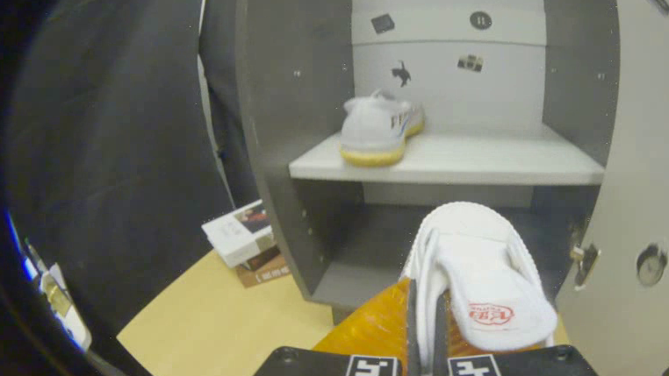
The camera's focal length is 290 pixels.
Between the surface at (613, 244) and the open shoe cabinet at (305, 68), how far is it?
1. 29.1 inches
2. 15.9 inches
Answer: 2. 15.9 inches
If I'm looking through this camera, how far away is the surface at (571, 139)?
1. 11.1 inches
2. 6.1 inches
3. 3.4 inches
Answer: 1. 11.1 inches
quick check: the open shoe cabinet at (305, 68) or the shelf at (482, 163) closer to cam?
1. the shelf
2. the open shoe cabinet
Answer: 1. the shelf
